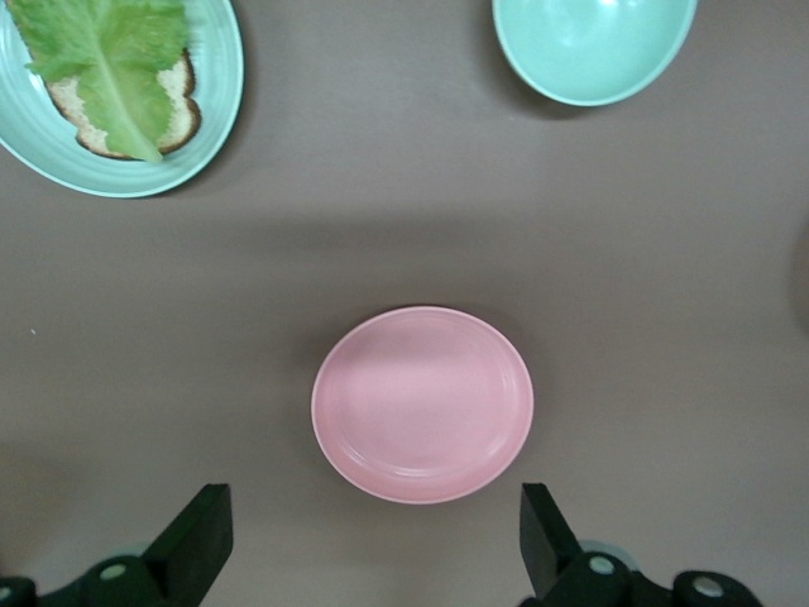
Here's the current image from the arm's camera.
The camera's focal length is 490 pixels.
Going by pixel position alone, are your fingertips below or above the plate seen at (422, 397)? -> below
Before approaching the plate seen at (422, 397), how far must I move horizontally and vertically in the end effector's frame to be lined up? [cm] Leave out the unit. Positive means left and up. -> -2.3, -4.6
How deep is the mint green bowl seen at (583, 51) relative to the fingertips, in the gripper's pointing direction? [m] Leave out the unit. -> 0.217
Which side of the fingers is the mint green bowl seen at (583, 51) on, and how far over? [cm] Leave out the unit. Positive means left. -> -13.9
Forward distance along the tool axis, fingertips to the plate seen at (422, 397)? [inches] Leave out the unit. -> 11.4
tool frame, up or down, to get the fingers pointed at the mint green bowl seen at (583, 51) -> up
